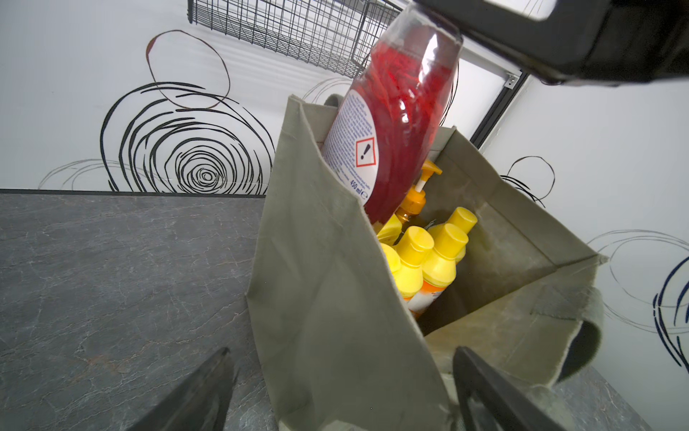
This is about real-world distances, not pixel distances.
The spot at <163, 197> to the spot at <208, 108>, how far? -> Roughly 18.4 cm
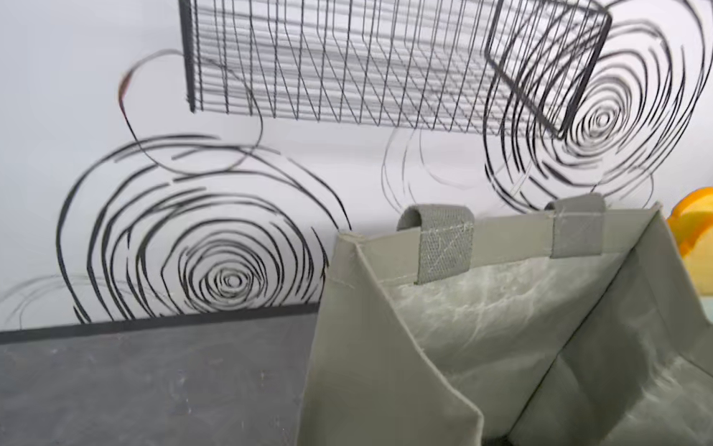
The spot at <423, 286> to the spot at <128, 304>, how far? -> Roughly 45.1 cm
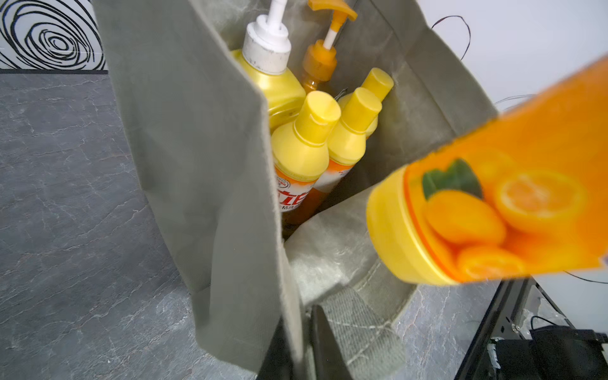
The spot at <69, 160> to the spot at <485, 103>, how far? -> Roughly 48.0 cm
